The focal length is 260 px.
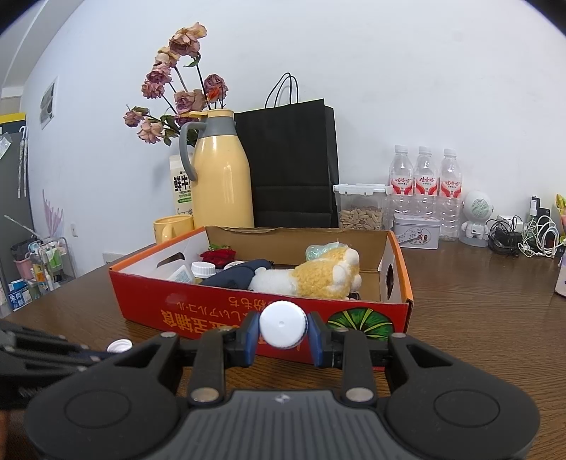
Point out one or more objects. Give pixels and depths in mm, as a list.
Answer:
- white bottle cap [283, 329]: 130 mm
- red flower [218, 255]: 428 mm
- plush toy [318, 276]: 245 mm
- tin [417, 230]: 509 mm
- seed container [361, 209]: 547 mm

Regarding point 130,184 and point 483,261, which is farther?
point 130,184

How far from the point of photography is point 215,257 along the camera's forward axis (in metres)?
0.428

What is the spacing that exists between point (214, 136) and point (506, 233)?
2.356ft

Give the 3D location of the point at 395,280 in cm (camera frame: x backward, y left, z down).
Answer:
(-25.4, -11.5, 2.5)

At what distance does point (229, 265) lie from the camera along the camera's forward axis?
43.5cm

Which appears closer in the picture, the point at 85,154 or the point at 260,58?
the point at 260,58

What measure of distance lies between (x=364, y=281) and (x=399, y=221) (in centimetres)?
22.2

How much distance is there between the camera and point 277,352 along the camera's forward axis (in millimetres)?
228

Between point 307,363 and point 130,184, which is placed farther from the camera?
point 130,184

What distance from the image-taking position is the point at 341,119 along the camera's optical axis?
0.615 metres

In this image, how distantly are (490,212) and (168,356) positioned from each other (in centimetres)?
69.3

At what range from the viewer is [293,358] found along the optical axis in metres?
0.224

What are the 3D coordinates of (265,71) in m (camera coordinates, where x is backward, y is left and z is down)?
(-0.634, 0.055, -0.540)

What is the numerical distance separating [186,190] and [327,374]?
603mm

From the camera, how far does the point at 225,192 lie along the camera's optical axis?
534 mm

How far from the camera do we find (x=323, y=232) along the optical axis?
1.347 ft

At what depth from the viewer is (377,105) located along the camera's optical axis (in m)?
0.567
